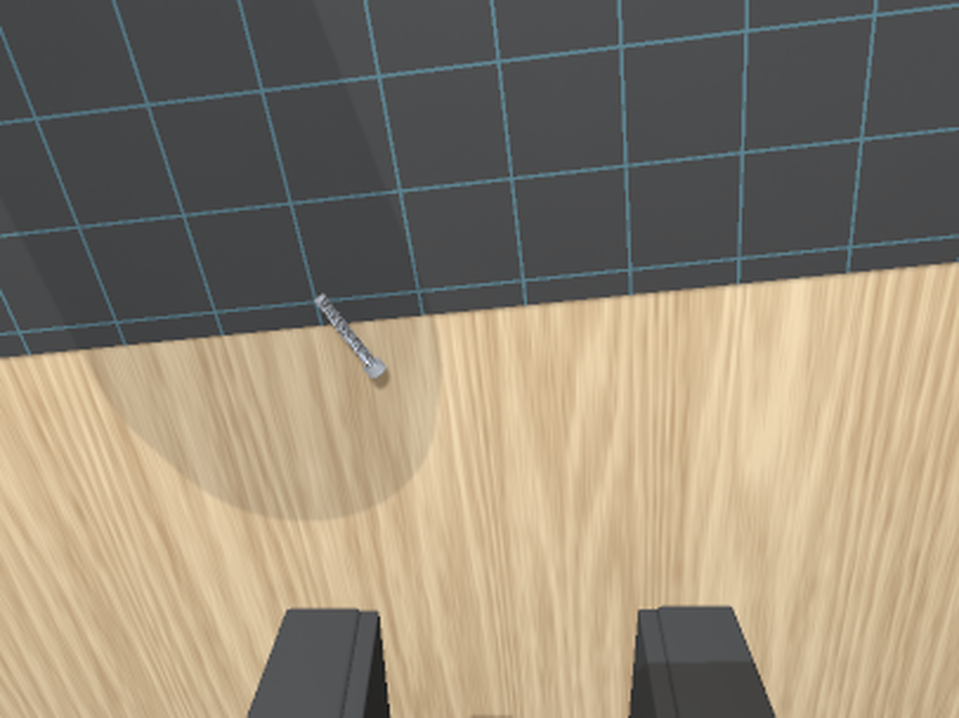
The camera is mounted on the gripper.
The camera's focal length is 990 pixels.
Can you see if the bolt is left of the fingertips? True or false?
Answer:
True
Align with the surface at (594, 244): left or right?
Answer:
Right
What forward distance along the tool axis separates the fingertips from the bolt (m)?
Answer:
0.115 metres
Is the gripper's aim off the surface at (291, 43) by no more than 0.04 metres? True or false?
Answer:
False
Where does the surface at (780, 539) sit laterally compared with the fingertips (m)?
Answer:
0.075 metres to the right
